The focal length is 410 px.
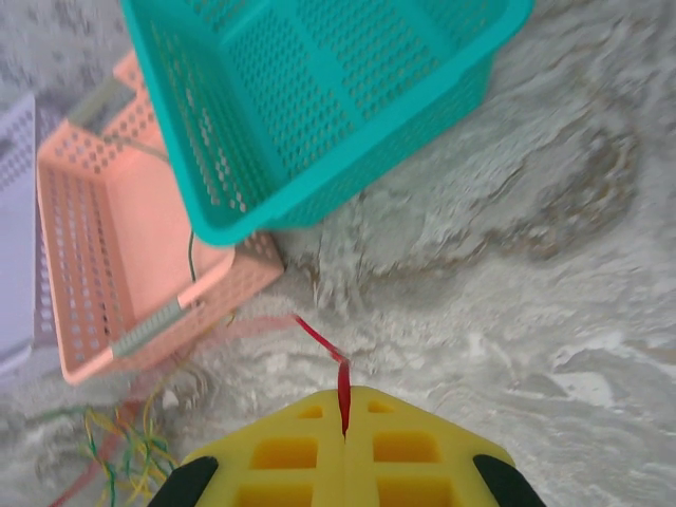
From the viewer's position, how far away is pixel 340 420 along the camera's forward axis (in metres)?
0.076

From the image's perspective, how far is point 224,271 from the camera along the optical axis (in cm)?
30.2

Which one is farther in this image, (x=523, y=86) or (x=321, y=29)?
(x=321, y=29)

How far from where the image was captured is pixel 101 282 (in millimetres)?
444

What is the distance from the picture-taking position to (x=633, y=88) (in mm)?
282

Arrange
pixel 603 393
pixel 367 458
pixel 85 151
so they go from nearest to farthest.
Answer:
pixel 367 458
pixel 603 393
pixel 85 151

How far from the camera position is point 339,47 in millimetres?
405

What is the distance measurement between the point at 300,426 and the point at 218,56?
0.497 meters

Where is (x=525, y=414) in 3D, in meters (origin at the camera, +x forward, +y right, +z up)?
(0.268, 0.122, -0.105)

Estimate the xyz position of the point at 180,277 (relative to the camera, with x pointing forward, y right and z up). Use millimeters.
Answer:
(434, -168, -25)

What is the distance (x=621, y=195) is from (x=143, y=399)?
46.1cm

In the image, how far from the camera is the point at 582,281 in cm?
27.0

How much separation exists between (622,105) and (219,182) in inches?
11.85

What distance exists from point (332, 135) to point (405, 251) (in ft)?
0.444

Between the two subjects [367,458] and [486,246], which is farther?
[486,246]

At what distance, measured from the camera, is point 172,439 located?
1.299ft

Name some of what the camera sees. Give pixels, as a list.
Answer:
- thin red cable [322, 340]

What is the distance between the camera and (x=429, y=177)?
0.336m
